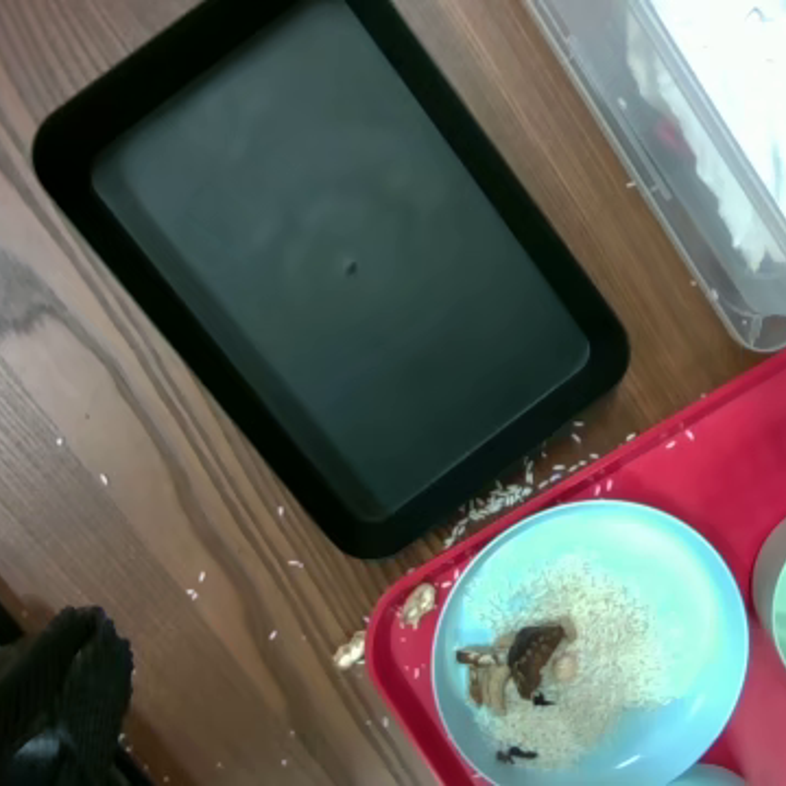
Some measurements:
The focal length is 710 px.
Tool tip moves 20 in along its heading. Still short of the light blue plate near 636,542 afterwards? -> no
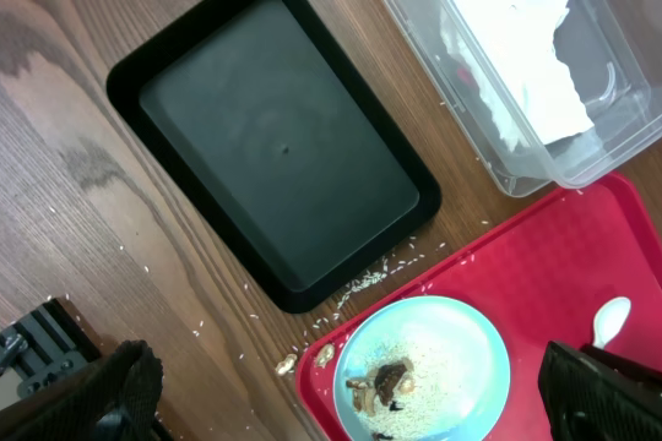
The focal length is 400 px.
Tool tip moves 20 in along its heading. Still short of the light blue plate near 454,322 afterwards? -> no
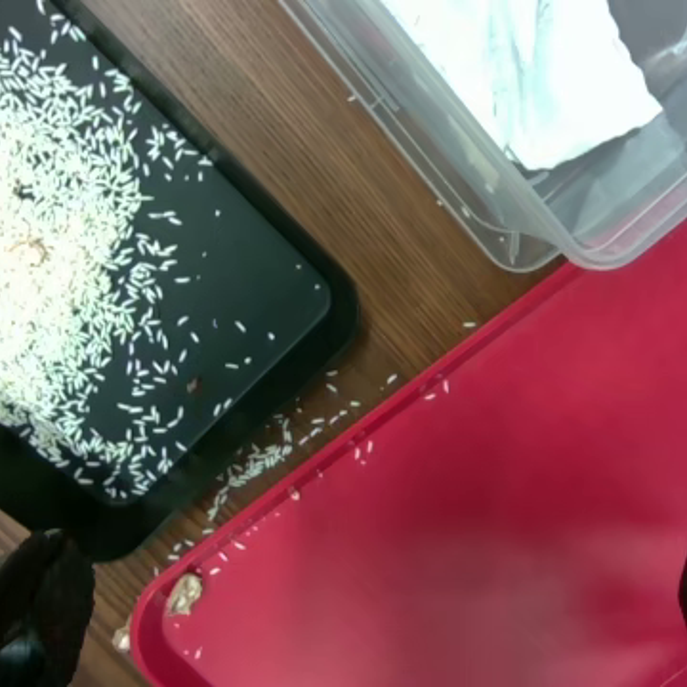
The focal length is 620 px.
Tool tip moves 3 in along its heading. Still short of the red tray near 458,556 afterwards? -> yes
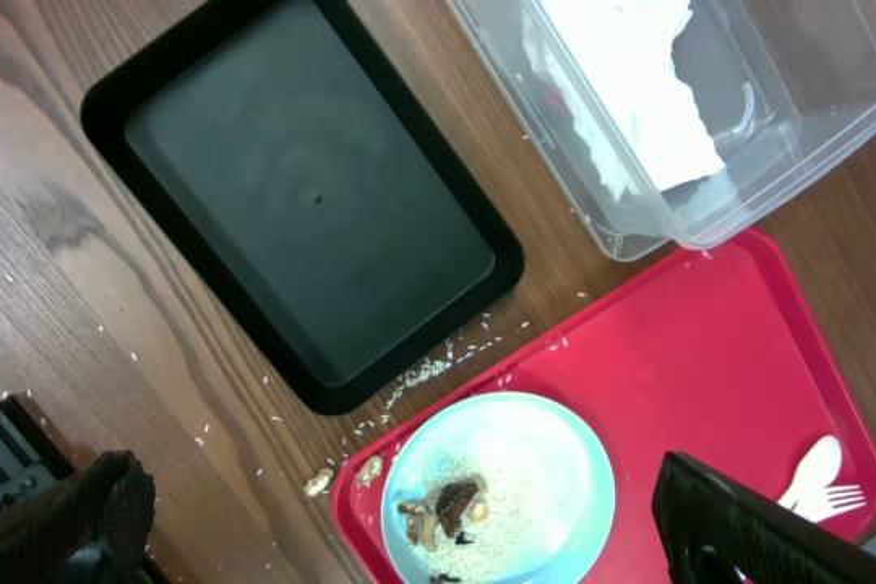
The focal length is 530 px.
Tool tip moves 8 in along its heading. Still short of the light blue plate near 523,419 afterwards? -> yes
